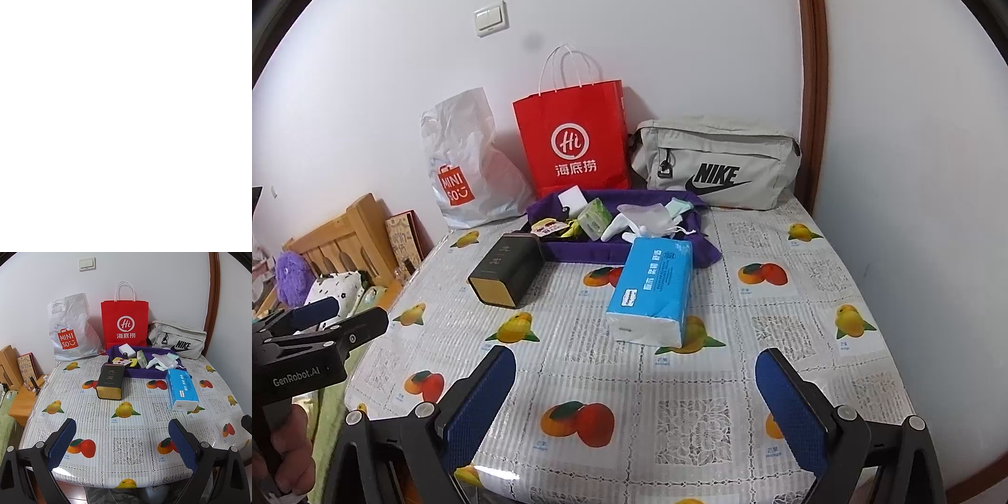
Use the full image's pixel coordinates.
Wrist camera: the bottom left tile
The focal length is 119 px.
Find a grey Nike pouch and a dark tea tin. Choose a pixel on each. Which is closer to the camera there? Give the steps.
Grey Nike pouch: pixel (178, 339), depth ≈ 54.7 cm
Dark tea tin: pixel (110, 383), depth ≈ 36.7 cm
Depths: 36.7 < 54.7
Answer: dark tea tin
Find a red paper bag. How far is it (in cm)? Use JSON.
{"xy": [124, 324], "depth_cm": 53.0}
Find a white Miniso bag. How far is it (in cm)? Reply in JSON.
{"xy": [70, 329], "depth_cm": 43.6}
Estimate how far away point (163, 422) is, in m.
0.332
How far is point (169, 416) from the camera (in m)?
0.348
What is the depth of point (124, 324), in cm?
53.1
